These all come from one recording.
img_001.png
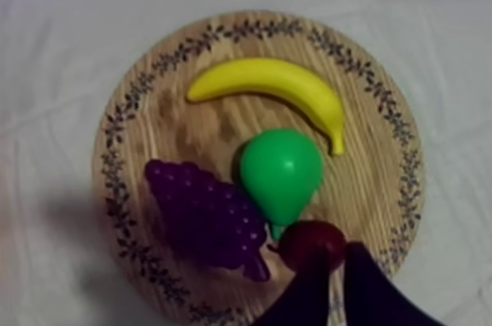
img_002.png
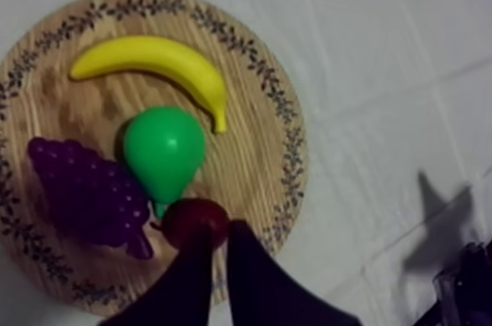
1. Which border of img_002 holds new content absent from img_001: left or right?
Right.
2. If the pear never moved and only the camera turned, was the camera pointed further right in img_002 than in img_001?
Yes.
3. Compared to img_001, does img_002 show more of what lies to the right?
Yes.
